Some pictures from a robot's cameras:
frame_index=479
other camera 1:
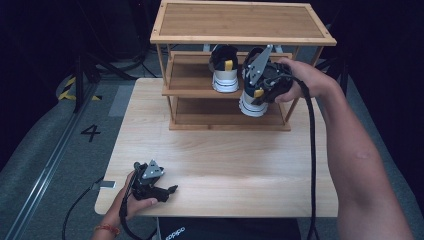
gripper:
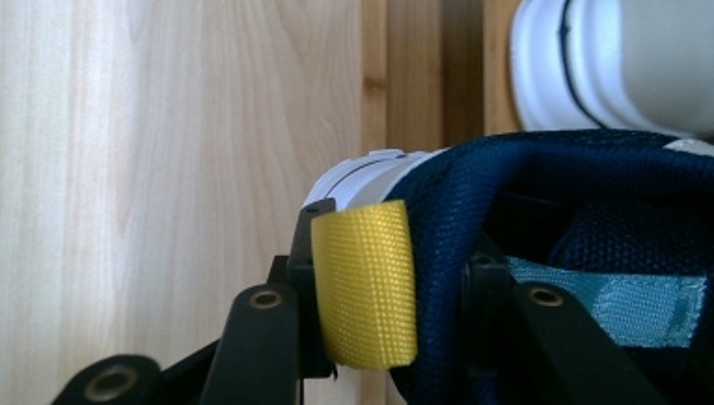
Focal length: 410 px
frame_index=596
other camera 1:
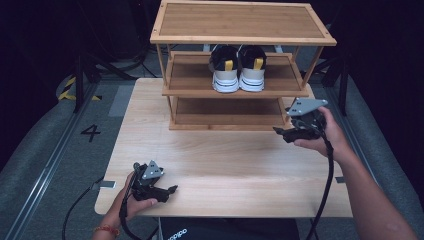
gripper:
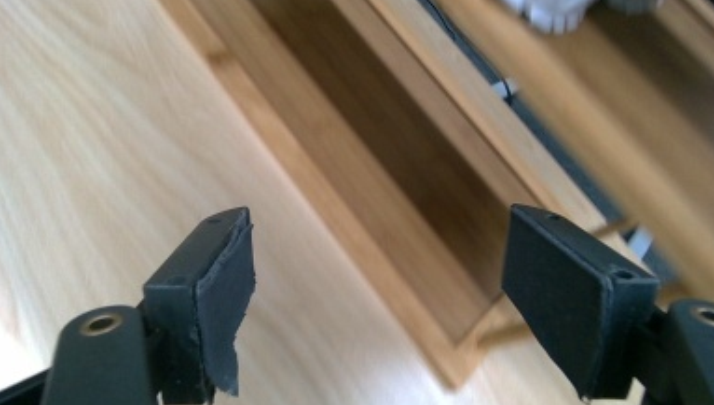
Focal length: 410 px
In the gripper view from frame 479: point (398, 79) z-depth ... 37cm
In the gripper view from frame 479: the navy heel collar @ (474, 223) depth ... 8cm
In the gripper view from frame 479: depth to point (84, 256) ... 29cm
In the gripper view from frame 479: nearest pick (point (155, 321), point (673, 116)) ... Point (673, 116)
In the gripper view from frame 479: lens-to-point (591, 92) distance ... 15cm
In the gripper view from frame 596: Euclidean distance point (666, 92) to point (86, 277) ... 32cm
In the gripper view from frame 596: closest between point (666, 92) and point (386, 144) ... Point (666, 92)
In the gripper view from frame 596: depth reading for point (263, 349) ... 25cm
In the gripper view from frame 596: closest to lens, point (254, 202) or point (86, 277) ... Point (86, 277)
